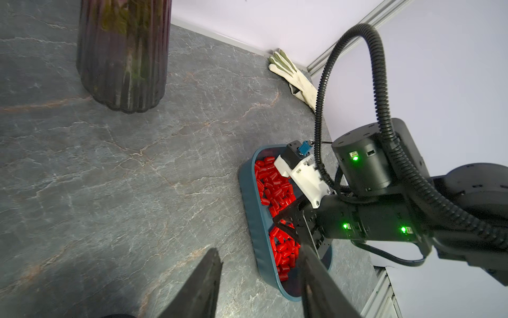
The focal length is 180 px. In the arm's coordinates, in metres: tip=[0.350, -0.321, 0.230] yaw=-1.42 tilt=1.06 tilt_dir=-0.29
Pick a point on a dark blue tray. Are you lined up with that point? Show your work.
Dark blue tray: at (260, 221)
Going straight down, the gripper lands at: (163, 251)
Offset right in the image: about 0.122 m
Offset up in the image: about 0.039 m
Image right, in the arm's axes = (cos(yaw), sin(yaw)) = (cos(-1.42), sin(-1.42)) = (0.150, -0.989)
Image up, in the arm's axes = (-sin(yaw), cos(yaw)) = (0.989, 0.150)
Move = offset right * image right + offset up * image up = 0.122 * (0.150, -0.989) + 0.039 * (0.989, 0.150) = (0.057, -0.115) m
Target = tip + move = (0.350, -0.321) + (0.057, -0.115) = (0.407, -0.436) m
Length of the move = sqrt(0.057^2 + (-0.115)^2) = 0.128 m
Lined up (within 0.02 m)? 0.128 >= 0.02, so no
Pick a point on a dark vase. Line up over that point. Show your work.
Dark vase: at (124, 28)
Going straight down, the gripper lands at: (163, 251)
Offset right in the image: about -0.102 m
Offset up in the image: about 0.186 m
Image right, in the arm's axes = (cos(yaw), sin(yaw)) = (cos(-1.42), sin(-1.42)) = (0.150, -0.989)
Image up, in the arm's axes = (-sin(yaw), cos(yaw)) = (0.989, 0.150)
Move = offset right * image right + offset up * image up = -0.102 * (0.150, -0.989) + 0.186 * (0.989, 0.150) = (0.169, 0.129) m
Target = tip + move = (0.350, -0.321) + (0.169, 0.129) = (0.519, -0.192) m
Length of the move = sqrt(0.169^2 + 0.129^2) = 0.213 m
Lined up to begin with (within 0.02 m)? 0.213 >= 0.02, so no
